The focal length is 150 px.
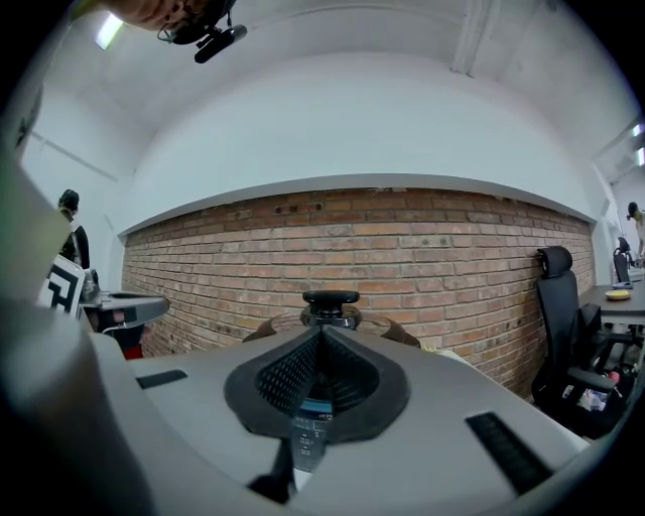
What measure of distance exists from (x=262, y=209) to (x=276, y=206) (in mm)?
77

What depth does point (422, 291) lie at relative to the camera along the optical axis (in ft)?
1.67

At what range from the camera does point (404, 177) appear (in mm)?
485

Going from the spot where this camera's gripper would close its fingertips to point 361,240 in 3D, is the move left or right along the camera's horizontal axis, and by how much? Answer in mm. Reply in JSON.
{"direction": "right", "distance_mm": 155}

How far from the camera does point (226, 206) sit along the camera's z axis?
75.8cm

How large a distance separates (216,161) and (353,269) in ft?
2.88

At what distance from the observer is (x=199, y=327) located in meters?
0.65

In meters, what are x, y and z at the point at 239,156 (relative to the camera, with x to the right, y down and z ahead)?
(-0.405, -0.471, 0.611)

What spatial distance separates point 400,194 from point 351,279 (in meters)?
0.42

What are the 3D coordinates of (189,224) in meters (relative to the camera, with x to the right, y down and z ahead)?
(-0.867, -0.195, 0.801)

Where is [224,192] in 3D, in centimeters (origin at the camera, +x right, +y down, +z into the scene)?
(-44.5, -27.6, 59.2)

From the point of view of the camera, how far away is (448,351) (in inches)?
17.06

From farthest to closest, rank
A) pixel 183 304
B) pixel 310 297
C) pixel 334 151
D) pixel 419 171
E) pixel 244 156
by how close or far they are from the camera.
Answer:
1. pixel 183 304
2. pixel 244 156
3. pixel 334 151
4. pixel 419 171
5. pixel 310 297

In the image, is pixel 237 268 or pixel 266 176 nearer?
pixel 266 176

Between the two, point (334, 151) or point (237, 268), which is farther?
point (237, 268)

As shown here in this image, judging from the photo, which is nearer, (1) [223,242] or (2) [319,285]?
(2) [319,285]

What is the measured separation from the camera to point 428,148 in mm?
462

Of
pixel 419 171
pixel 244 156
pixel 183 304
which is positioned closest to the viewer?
pixel 419 171

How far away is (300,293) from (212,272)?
0.51 m

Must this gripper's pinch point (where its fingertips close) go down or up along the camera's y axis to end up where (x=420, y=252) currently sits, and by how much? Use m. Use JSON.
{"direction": "up", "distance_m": 0.060}

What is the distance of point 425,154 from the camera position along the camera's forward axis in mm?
459

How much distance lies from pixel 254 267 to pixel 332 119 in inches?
29.87

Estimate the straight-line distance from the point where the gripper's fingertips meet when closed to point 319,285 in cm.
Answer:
47.9

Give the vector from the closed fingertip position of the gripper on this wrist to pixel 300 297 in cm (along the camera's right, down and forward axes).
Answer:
(-8.1, 11.9, 47.8)

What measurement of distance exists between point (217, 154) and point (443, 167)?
3.540 feet

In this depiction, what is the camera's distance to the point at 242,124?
663mm

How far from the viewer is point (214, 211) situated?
2.533 feet
